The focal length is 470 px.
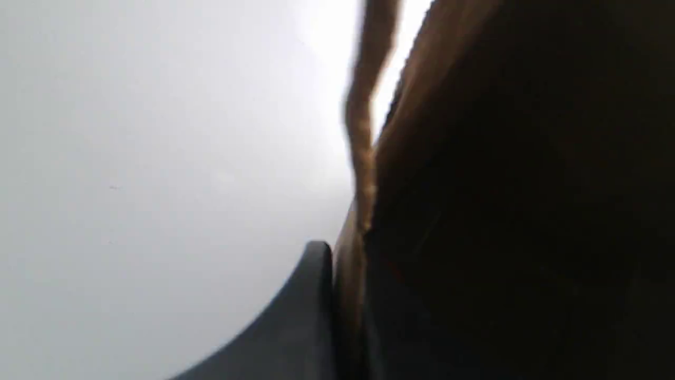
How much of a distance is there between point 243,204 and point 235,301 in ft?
0.218

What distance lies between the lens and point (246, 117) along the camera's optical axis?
36.1cm

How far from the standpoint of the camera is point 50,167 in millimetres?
318

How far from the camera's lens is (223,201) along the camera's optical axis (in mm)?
339

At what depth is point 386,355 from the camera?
67mm

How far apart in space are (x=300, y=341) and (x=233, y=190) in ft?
0.917

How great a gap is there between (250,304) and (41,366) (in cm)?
12.6

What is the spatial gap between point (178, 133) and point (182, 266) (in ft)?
0.310

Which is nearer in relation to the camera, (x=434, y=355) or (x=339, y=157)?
(x=434, y=355)

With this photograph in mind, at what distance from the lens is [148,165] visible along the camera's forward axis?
0.334 m

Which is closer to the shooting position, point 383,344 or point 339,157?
point 383,344

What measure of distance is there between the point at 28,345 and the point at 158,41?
0.221m

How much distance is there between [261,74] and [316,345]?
32.2 cm

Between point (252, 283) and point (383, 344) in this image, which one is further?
point (252, 283)

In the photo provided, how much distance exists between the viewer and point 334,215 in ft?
1.165

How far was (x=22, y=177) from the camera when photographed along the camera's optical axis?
313 mm

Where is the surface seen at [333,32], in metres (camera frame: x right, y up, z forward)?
(0.001, 0.109, 0.400)

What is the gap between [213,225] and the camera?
0.333 m

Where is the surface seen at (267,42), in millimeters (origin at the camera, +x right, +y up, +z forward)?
(-52, 97, 383)

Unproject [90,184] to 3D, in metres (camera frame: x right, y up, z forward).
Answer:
(-0.162, -0.015, 0.321)

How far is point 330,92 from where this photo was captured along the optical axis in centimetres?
38.4
